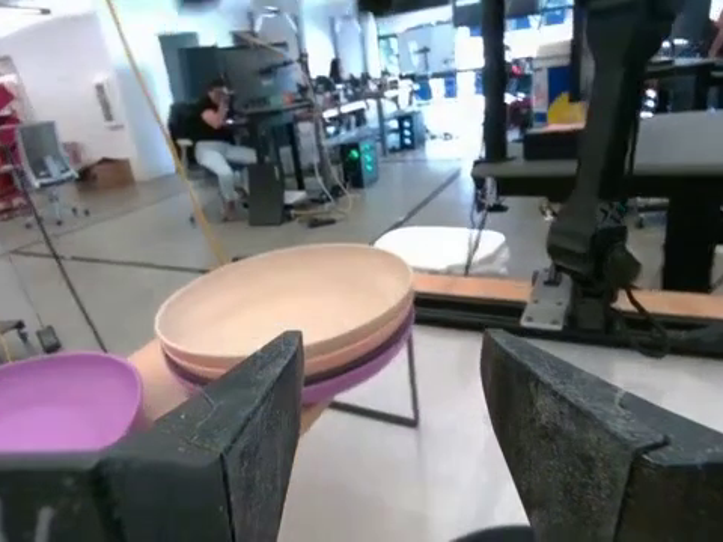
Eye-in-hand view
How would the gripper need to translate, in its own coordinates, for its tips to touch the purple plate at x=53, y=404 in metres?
Left by 0.198 metres, down by 0.125 metres, forward by 0.162 metres
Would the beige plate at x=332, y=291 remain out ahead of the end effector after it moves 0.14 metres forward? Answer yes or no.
Yes
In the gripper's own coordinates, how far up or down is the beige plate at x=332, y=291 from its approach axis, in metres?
Down by 0.095 metres
